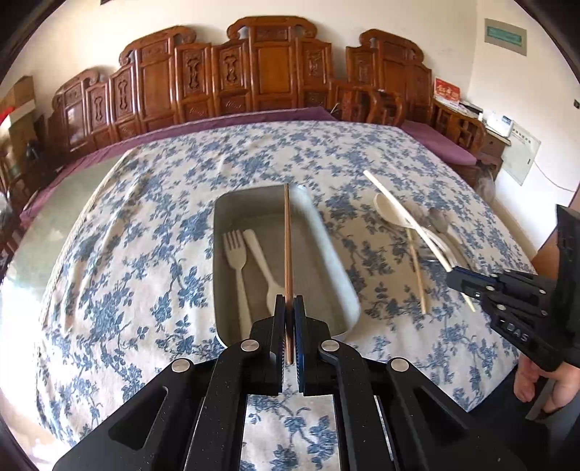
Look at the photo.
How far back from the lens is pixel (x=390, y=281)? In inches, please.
10.2
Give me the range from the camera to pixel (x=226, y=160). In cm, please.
45.4
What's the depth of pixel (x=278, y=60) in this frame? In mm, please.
949
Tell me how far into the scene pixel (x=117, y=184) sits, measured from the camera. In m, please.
0.417
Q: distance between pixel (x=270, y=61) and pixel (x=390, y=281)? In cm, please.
132.1
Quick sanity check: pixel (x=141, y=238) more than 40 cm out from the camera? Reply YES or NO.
NO
